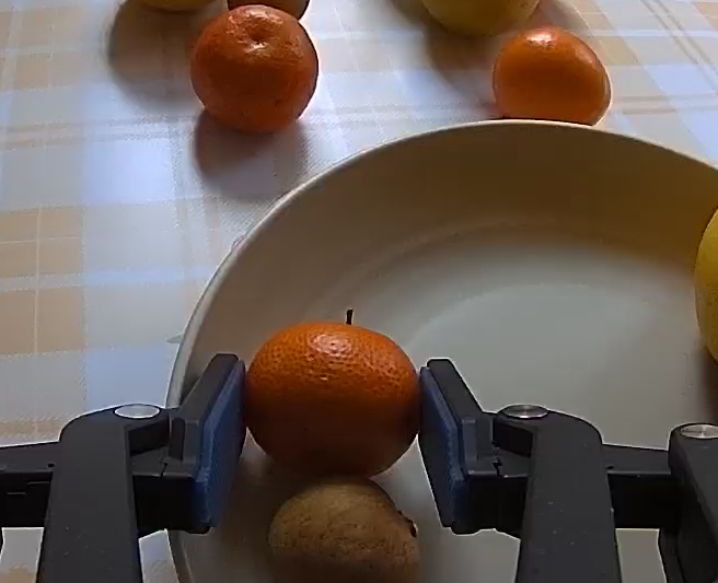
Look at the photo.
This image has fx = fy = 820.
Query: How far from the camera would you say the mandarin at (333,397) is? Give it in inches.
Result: That's 5.7in.
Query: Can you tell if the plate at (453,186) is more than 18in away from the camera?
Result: No
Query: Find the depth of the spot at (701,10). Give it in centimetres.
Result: Close to 34.3cm.
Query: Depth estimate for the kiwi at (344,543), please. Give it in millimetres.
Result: 143mm.
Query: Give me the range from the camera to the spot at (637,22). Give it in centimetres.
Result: 32.6cm or so.
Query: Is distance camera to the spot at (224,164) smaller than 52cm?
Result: Yes
